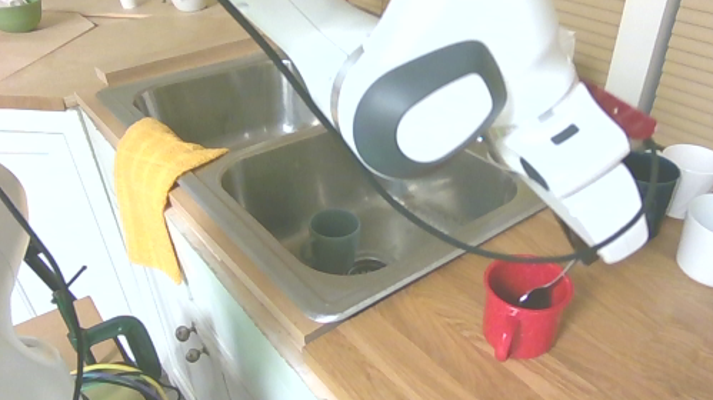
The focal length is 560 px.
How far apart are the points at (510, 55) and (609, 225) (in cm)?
14.3
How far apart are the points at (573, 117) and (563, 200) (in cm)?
6.1
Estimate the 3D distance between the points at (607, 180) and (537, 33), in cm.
11.5
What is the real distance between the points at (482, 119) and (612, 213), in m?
0.122
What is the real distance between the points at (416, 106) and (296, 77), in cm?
15.4
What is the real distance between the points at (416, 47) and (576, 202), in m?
0.159
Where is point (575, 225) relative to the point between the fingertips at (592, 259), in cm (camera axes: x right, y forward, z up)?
-5.8, -11.6, 3.5
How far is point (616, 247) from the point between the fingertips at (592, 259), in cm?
15.4
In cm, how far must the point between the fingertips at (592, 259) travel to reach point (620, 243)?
15.5
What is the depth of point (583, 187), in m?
0.405
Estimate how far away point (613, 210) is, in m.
0.405
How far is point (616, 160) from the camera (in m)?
0.393
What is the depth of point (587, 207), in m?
0.403
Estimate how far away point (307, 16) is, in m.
0.427
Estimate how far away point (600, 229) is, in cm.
41.0
